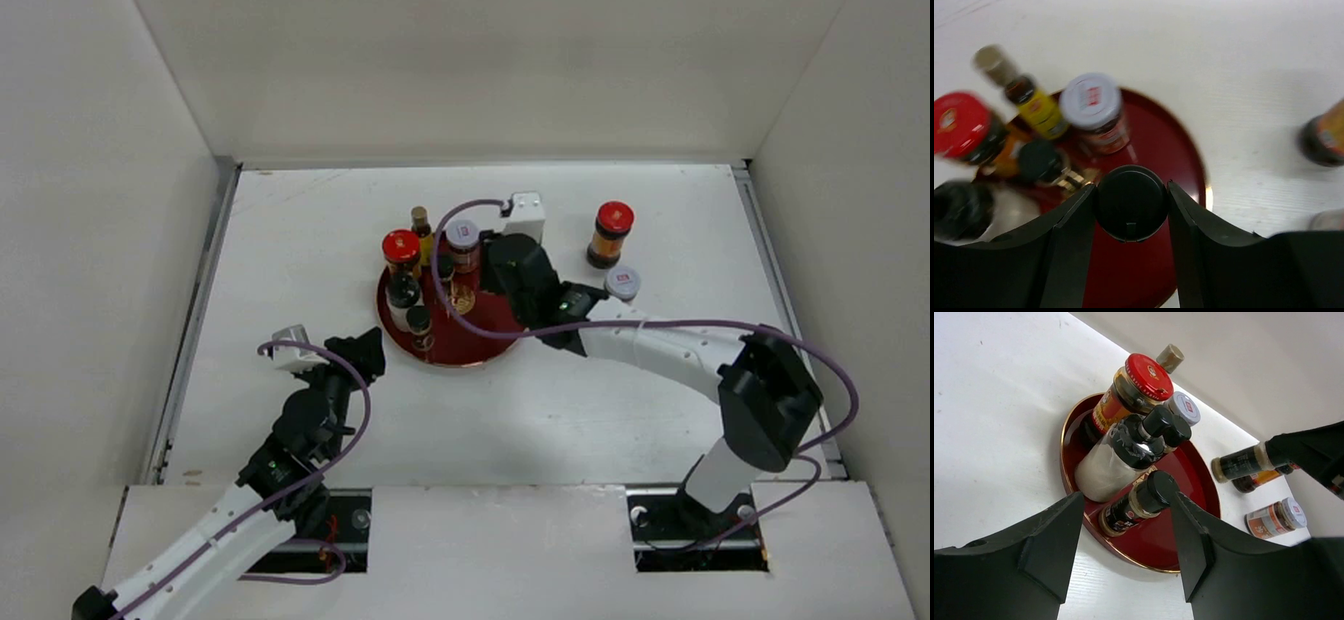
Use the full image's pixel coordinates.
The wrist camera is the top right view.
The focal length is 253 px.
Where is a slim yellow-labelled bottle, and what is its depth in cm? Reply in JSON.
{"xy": [1040, 110], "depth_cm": 28.1}
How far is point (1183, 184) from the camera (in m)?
0.32
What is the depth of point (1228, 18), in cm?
39.8
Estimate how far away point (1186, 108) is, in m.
0.35
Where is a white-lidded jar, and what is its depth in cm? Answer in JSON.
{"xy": [1091, 99], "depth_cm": 25.9}
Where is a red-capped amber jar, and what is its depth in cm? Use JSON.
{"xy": [960, 122], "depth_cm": 21.9}
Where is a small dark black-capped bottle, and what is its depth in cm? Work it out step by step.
Location: (1130, 207)
Opposite edges: (1104, 230), (1157, 176)
Apparent size = √((1157 − 1104)² + (230 − 176)²) = 76 px
True size ≈ 4.0 cm
Distance from the camera = focal length × true size / apparent size = 253 × 4.0 / 76 = 13.3 cm
